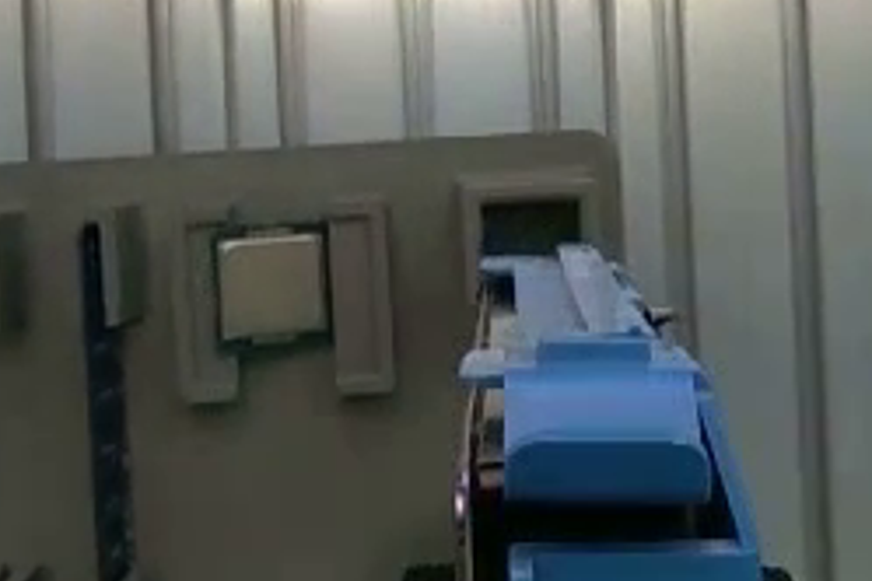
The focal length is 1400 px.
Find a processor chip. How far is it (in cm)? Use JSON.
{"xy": [264, 285], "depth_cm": 42.0}
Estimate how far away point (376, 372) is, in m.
0.420
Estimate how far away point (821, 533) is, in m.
0.440
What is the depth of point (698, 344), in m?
0.437
